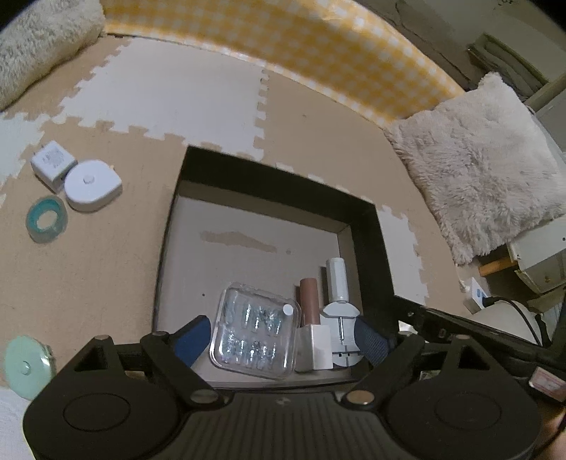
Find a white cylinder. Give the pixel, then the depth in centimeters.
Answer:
(337, 279), 25.9 centimeters

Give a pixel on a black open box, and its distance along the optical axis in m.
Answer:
(274, 172), 0.227 m

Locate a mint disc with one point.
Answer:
[24,366]

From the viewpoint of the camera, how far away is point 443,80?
404mm

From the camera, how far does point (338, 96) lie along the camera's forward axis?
0.50 metres

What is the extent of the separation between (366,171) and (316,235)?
0.684 ft

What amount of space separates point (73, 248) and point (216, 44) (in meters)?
0.47

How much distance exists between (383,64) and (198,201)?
46.0 cm

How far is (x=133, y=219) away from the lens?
0.700 feet

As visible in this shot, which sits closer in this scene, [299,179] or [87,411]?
[87,411]

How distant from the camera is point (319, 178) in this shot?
35.7 cm

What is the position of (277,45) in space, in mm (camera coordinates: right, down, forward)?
(-8, -408, 386)

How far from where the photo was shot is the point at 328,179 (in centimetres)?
36.6

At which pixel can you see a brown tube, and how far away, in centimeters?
(310,300), 23.8 centimeters

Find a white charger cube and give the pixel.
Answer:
(52, 164)

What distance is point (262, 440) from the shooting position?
4.6cm

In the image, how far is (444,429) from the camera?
0.04 meters

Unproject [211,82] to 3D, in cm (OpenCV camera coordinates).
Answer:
(-11.3, -28.0, 34.3)

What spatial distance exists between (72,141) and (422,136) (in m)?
0.62

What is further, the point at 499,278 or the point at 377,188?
the point at 499,278

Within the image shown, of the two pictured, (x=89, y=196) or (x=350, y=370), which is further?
(x=350, y=370)

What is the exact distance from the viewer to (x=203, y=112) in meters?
0.31

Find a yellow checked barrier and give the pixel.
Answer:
(283, 46)
